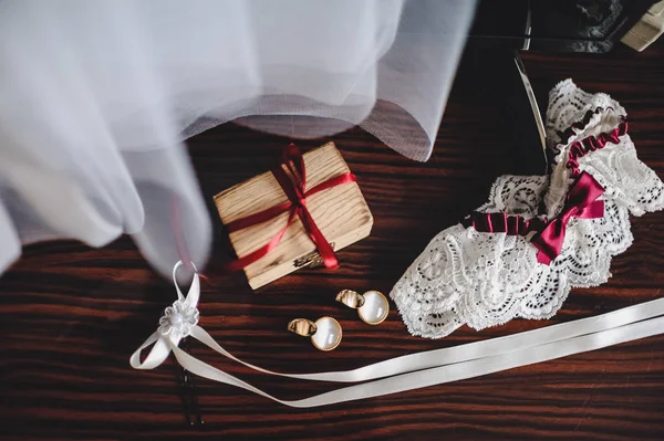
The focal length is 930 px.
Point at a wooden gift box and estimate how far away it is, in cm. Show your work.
Pixel: (296, 241)
Edges: (231, 242), (360, 191)
Size in pixels = √((360 − 231)² + (242 − 191)²) = 139 px
True size ≈ 8.0 cm
Depth = focal length × true size / size in pixels = 930 × 8.0 / 139 = 53.5 cm
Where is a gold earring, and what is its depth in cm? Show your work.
Pixel: (319, 332)
Edges: (288, 324), (340, 337)
Size in pixels = √((340 − 288)² + (337 − 324)²) = 54 px
True size ≈ 3.1 cm
Depth = focal length × true size / size in pixels = 930 × 3.1 / 54 = 53.4 cm
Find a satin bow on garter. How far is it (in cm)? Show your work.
Pixel: (570, 210)
Edges: (537, 259), (597, 181)
Size in pixels = √((597 − 537)² + (259 − 181)²) = 98 px
True size ≈ 5.6 cm
Depth = focal length × true size / size in pixels = 930 × 5.6 / 98 = 53.1 cm
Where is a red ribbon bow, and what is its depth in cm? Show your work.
Pixel: (292, 208)
Edges: (236, 270), (349, 171)
Size in pixels = √((349 − 236)² + (270 − 171)²) = 150 px
True size ≈ 8.6 cm
Depth = focal length × true size / size in pixels = 930 × 8.6 / 150 = 53.3 cm
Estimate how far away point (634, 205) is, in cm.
56.4
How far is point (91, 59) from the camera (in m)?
0.417
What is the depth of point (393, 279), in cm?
55.5
